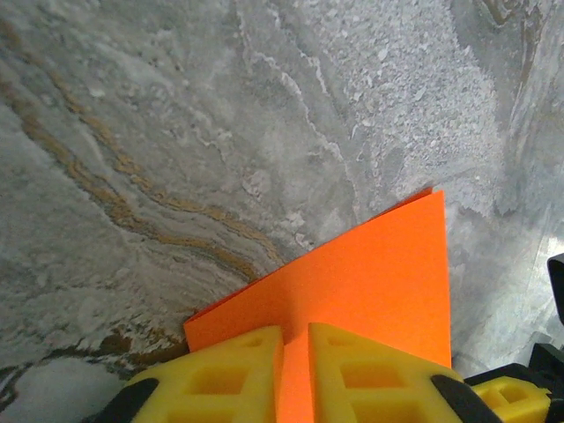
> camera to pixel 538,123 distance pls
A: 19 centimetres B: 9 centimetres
A
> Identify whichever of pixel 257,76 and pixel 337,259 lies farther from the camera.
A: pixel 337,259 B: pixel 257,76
A
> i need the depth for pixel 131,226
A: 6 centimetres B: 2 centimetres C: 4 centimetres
A
